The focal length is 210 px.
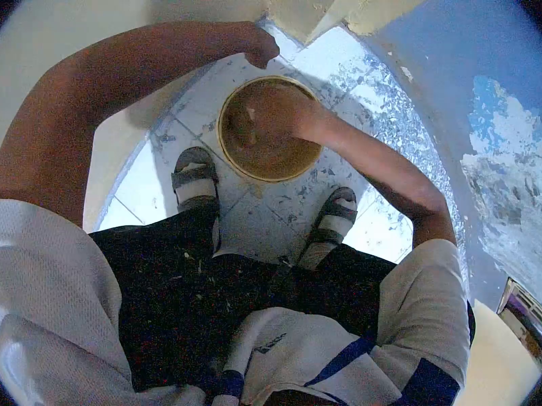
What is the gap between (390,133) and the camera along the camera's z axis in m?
0.521

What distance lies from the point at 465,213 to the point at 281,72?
957 mm

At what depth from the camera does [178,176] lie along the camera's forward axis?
48.9 cm

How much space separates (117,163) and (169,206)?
211 mm

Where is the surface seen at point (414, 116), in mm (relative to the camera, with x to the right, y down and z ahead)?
(462, -279, 513)

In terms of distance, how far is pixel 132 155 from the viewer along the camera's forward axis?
0.469m

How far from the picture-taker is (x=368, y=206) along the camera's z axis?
590 millimetres

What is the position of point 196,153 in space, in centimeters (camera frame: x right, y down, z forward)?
(-18.3, -12.3, 48.1)

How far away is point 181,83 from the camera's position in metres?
0.430

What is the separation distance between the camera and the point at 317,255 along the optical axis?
51.5 cm

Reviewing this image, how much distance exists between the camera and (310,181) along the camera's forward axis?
1.797 ft

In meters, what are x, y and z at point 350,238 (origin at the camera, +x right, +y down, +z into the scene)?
(0.254, 0.114, 0.628)

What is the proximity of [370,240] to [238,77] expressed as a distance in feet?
2.080

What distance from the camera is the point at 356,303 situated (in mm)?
424

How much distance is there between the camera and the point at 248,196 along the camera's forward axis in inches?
21.29
